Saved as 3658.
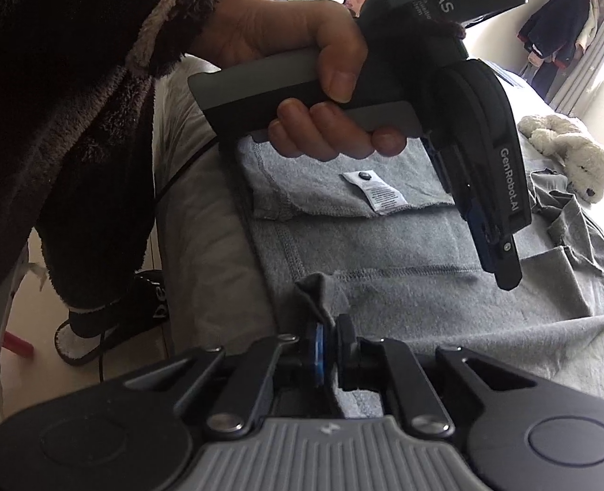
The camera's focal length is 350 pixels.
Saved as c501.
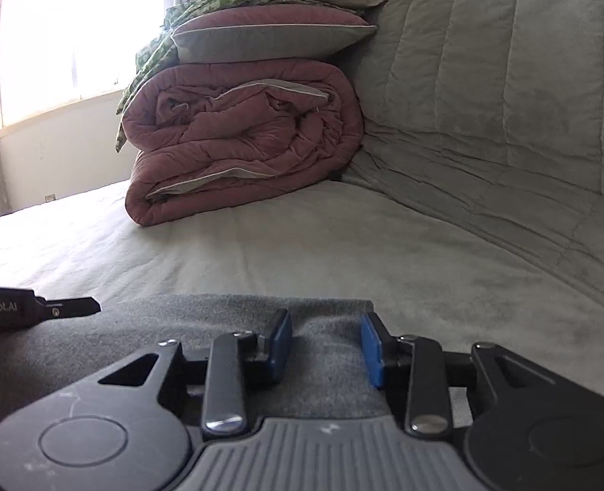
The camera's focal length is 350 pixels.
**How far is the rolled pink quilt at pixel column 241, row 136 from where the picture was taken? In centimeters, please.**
Approx. 66.9 cm

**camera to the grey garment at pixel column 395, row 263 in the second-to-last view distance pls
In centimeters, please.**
Approx. 20.8 cm

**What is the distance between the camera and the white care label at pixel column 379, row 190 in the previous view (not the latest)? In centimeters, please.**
Approx. 24.1 cm

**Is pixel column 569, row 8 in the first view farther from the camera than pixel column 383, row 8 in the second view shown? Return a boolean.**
True

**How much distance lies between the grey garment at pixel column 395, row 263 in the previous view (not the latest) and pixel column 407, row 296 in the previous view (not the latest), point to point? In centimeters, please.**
Approx. 2.4 cm

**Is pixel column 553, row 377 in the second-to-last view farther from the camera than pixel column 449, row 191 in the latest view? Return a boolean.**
False

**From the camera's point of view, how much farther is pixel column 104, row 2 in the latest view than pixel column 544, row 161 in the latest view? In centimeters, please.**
Approx. 139.1 cm

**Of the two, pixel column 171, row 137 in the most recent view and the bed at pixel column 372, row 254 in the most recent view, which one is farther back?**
Pixel column 171, row 137 in the most recent view

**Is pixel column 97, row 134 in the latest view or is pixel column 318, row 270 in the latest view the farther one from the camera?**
Pixel column 97, row 134 in the latest view

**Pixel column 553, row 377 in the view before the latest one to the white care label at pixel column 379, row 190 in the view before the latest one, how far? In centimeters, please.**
Approx. 18.7 cm

